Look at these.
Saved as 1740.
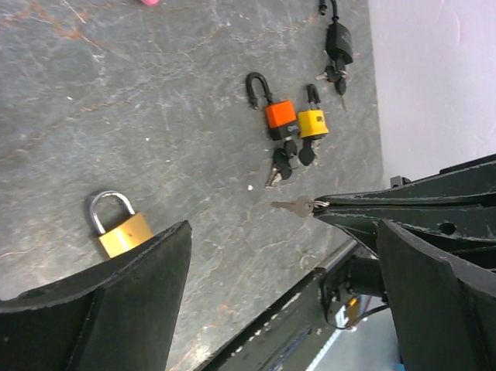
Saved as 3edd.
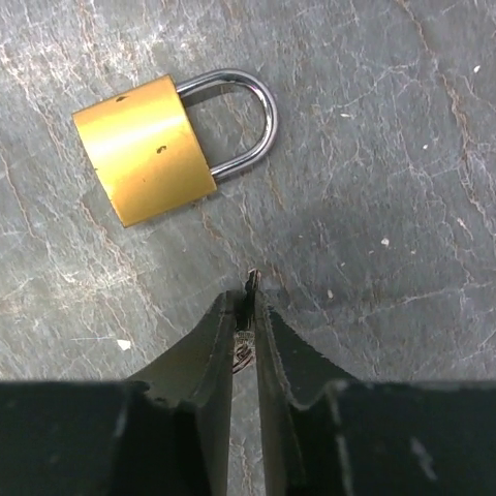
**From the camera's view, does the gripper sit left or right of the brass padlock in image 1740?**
Right.

